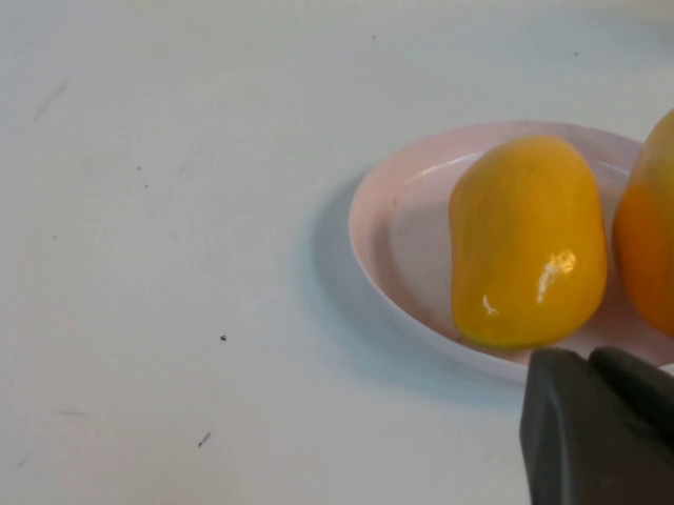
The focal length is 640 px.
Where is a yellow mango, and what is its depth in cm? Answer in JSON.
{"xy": [524, 207], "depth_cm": 25.6}
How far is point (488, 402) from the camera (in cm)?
25.7
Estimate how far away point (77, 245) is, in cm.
34.3
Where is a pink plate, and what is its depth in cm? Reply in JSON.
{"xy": [398, 226], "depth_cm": 34.0}
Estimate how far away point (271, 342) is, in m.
0.285
